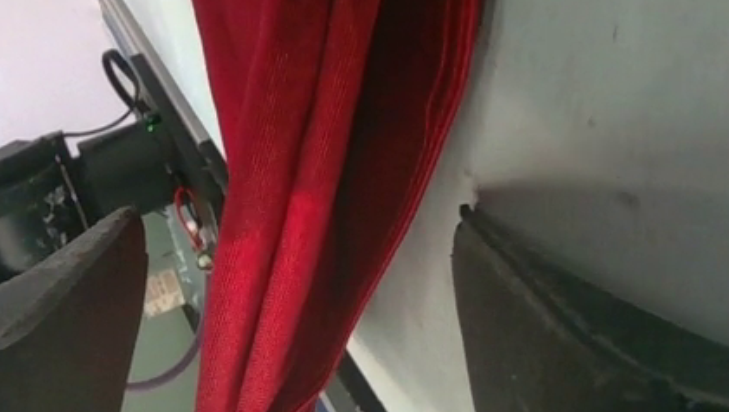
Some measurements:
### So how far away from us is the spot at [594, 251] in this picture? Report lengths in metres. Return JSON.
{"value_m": 0.120}

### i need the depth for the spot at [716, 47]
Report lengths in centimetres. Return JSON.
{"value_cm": 8.3}

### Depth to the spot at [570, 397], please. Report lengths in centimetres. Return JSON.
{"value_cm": 9.1}

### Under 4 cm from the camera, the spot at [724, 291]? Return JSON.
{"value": false}

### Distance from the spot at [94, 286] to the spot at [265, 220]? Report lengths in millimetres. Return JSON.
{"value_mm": 43}

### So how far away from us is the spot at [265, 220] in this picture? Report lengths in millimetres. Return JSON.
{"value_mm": 146}

